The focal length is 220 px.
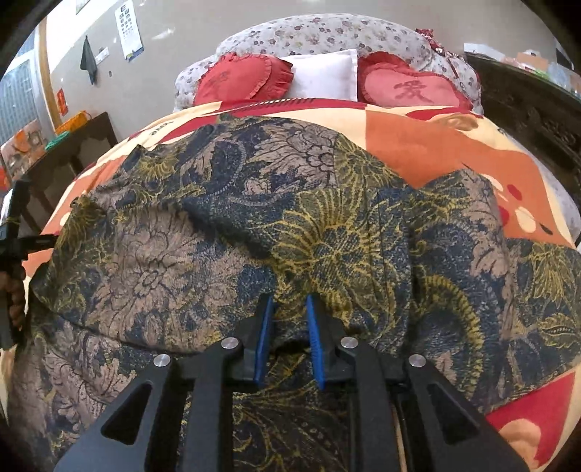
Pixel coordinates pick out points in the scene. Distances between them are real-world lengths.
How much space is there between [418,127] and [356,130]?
83 mm

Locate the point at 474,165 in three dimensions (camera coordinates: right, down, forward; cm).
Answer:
(20.7, -8.9, 17.7)

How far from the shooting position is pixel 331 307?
0.111 metres

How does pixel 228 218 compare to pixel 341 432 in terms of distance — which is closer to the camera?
pixel 341 432

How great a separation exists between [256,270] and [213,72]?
0.850 meters

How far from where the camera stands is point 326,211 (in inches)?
5.41

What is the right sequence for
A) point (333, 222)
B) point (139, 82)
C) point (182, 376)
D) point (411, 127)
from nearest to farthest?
point (182, 376) < point (333, 222) < point (411, 127) < point (139, 82)

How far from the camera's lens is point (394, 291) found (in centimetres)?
10.4

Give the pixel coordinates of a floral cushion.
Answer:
[326,32]

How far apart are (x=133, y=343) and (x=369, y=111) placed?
1.028ft

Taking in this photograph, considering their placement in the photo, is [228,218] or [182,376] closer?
[182,376]

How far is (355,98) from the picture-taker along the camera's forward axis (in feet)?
1.920

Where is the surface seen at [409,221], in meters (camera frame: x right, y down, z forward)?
(0.075, -0.014, 0.126)

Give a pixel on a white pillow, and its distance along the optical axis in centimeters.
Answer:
(326, 74), 54.7 centimeters

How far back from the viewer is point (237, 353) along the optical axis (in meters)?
0.074

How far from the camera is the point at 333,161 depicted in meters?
0.158

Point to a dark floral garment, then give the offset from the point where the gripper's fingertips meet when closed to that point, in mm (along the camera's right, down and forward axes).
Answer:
(290, 225), offset (-1, -47, 4)

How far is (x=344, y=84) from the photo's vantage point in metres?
0.562

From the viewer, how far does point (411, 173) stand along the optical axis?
0.168 meters

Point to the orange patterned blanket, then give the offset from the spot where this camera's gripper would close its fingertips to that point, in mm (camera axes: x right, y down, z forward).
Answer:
(429, 153), offset (135, -125, 47)

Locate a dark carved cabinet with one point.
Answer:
(526, 108)

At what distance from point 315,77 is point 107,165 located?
1.999ft
